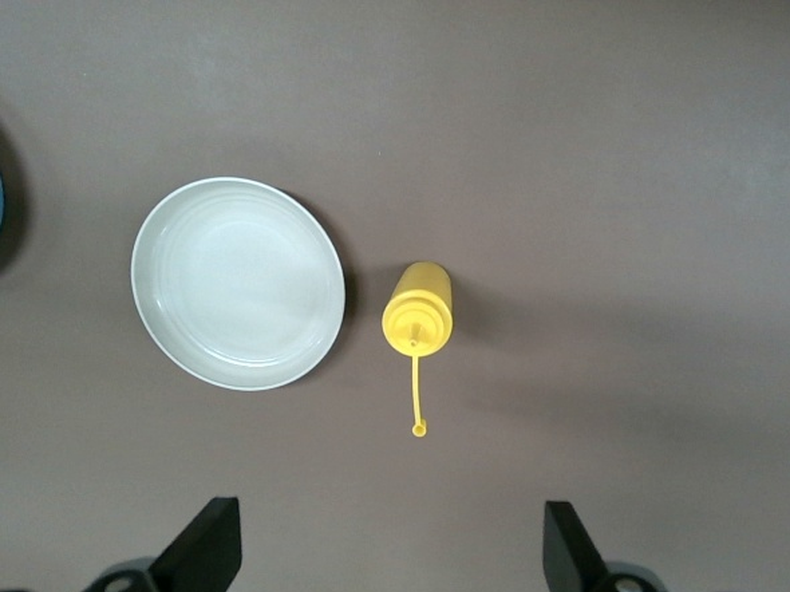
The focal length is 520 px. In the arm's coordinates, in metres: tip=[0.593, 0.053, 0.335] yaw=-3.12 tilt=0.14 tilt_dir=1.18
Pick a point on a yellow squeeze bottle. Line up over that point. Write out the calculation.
Yellow squeeze bottle: at (418, 314)
Where the gripper would land: (428, 346)
Error right in the image ≈ -0.007 m
Error up in the image ≈ 0.023 m
Image right, in the arm's axes = (cos(yaw), sin(yaw)) = (cos(-3.12), sin(-3.12)) = (-1.000, -0.022)
Image up, in the arm's axes = (-sin(yaw), cos(yaw)) = (0.022, -1.000)
Move = error right × image right + error up × image up = -0.007 × (-1.000, -0.022) + 0.023 × (0.022, -1.000) = (0.008, -0.023) m
Target = tip + move = (0.593, 0.053) + (0.008, -0.023) = (0.601, 0.030) m
Distance to move = √(0.008² + (-0.023)²) = 0.024 m
Lined up before moving (within 0.02 m)? 0.024 ≥ 0.02, so no
